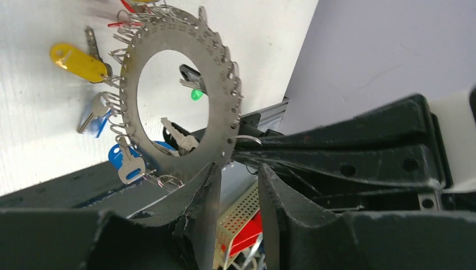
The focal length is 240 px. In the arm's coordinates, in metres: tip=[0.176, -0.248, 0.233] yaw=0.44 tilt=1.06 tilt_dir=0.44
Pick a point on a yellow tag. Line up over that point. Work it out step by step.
Yellow tag: at (70, 58)
Spot straight below the gripper: (36, 69)
Offset right in the picture ≈ 0.026 m
Offset up in the picture ≈ -0.001 m
Picture right, in the arm's axes = (cos(yaw), sin(yaw)) = (cos(0.44), sin(0.44)) = (0.905, 0.426)
Picture up, in the arm's axes = (-sin(yaw), cos(yaw)) = (-0.426, 0.905)
Move = offset right × picture right + offset up × picture up = 0.026 × (0.905, 0.426) + (-0.001) × (-0.426, 0.905) = (0.024, 0.010) m
New position = tip + move = (0.176, -0.248) + (0.024, 0.010) = (0.200, -0.238) m
Distance to move = √(0.024² + 0.010²) = 0.026 m
Lined up to begin with (within 0.02 m)? 0.026 ≥ 0.02, so no
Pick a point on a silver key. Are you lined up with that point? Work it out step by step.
Silver key: at (100, 109)
Spot straight below the gripper: (36, 69)
Offset right in the picture ≈ 0.026 m
Offset up in the picture ≈ -0.066 m
Picture right, in the arm's axes = (cos(yaw), sin(yaw)) = (cos(0.44), sin(0.44)) = (0.905, 0.426)
Picture up, in the arm's axes = (-sin(yaw), cos(yaw)) = (-0.426, 0.905)
Move = offset right × picture right + offset up × picture up = 0.026 × (0.905, 0.426) + (-0.066) × (-0.426, 0.905) = (0.052, -0.049) m
New position = tip + move = (0.176, -0.248) + (0.052, -0.049) = (0.228, -0.297) m
Distance to move = √(0.052² + (-0.049)²) = 0.071 m
Lined up (within 0.02 m)? 0.071 ≥ 0.02, so no
